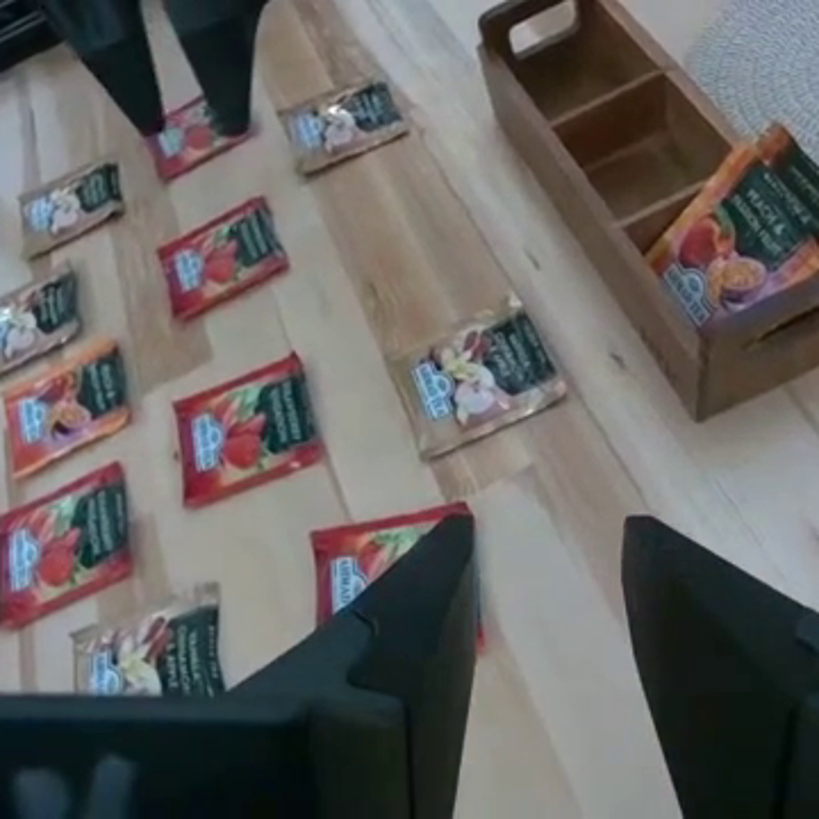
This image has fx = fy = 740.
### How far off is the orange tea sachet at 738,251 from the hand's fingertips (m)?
About 0.238 meters.

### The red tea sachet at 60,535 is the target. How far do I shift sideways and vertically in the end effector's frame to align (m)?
You'd move 0.228 meters to the left and 0.136 meters down.

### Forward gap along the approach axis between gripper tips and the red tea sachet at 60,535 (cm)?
23.7 centimeters forward.

